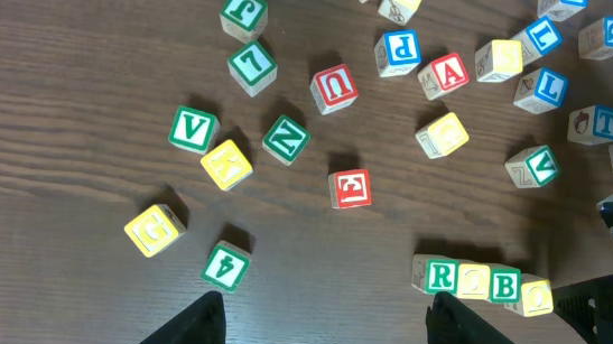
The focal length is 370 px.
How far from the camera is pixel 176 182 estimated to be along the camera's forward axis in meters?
0.318

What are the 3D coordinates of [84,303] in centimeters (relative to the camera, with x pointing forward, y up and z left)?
(30.2, -10.8, 18.2)

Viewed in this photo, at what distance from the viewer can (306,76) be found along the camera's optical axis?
339mm

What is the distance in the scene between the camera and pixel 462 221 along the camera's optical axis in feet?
1.127

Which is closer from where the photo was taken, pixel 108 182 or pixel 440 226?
pixel 108 182

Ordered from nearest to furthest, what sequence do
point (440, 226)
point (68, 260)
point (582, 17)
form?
point (68, 260)
point (440, 226)
point (582, 17)

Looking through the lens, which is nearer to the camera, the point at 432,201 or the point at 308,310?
the point at 308,310

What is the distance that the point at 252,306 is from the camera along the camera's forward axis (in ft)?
1.037

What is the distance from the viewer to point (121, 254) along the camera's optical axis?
30.8 centimetres

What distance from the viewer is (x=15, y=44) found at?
12.38 inches

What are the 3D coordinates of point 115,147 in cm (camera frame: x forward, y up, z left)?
(31.5, 2.1, 16.0)

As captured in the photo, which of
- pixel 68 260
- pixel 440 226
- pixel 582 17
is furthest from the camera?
pixel 582 17

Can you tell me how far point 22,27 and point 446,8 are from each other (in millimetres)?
380

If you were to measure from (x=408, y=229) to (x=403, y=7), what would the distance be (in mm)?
202

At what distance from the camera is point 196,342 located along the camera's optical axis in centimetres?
7.5

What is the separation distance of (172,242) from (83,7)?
0.705 ft

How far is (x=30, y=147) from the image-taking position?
308mm

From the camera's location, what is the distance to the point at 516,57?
1.086ft

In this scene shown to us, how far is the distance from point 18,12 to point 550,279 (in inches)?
21.35

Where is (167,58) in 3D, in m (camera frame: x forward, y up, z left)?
(0.327, 0.099, 0.121)

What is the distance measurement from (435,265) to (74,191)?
31.0cm

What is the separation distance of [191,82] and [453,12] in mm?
263

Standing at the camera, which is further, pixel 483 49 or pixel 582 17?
pixel 582 17
